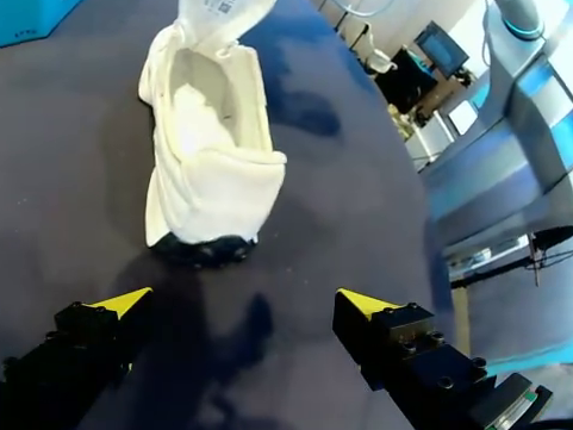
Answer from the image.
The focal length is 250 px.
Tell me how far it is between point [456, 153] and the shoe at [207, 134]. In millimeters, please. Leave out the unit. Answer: 726
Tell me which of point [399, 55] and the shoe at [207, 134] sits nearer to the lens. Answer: shoe at [207, 134]
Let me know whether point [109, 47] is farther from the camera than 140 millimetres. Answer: Yep.
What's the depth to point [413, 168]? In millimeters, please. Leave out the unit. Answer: 408
